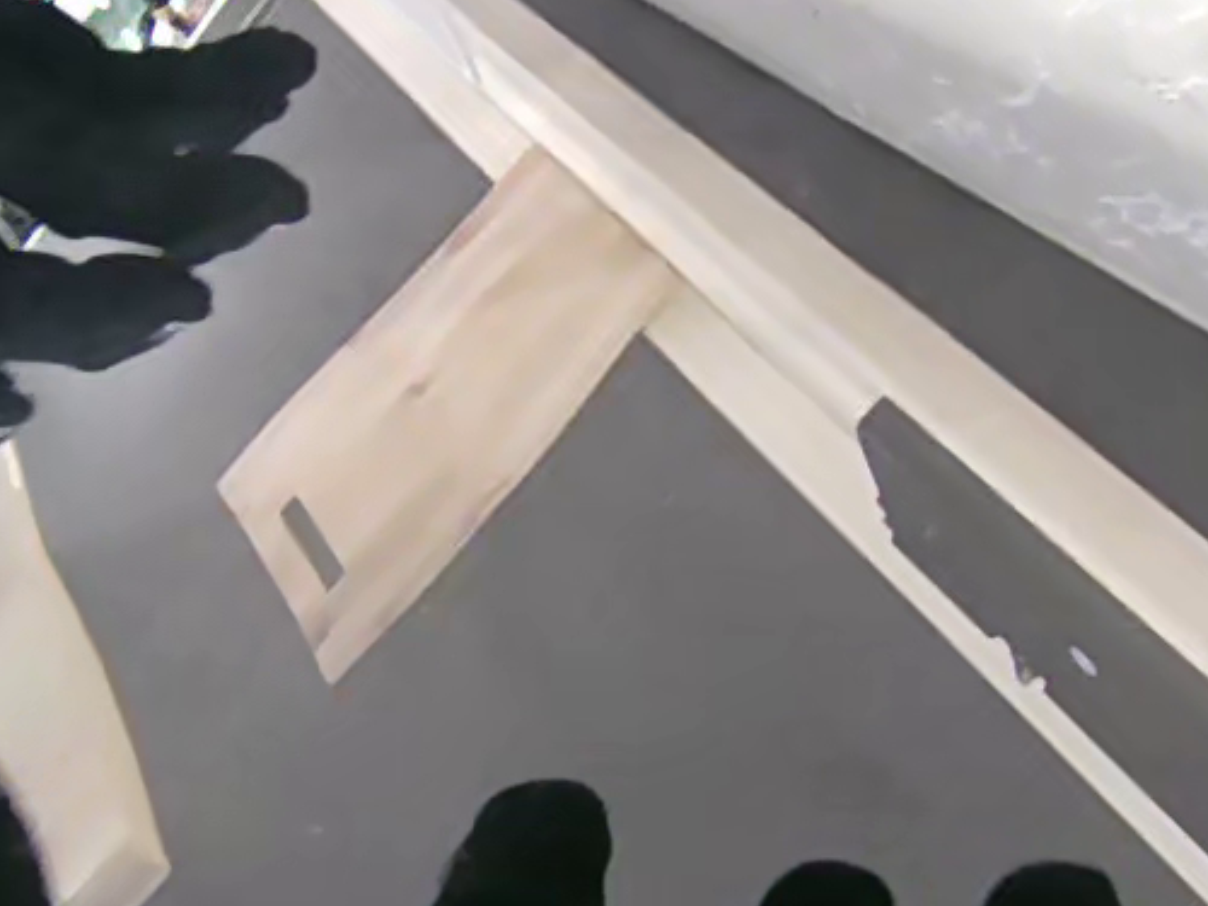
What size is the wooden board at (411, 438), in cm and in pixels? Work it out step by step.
Actual size ≈ 27.5 cm
Opposite edges: (275, 581), (618, 223)
Size in the image = √((618 - 275)² + (581 - 223)²) = 496 px
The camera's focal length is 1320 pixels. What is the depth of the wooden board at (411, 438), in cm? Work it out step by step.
Depth = focal length · actual size / size in the image = 1320 · 27.5 / 496 = 73.2 cm
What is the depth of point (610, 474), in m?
0.663
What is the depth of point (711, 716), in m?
0.593
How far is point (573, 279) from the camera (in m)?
0.708
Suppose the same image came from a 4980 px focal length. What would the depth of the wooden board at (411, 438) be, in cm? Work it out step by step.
Depth = focal length · actual size / size in the image = 4980 · 27.5 / 496 = 276.1 cm
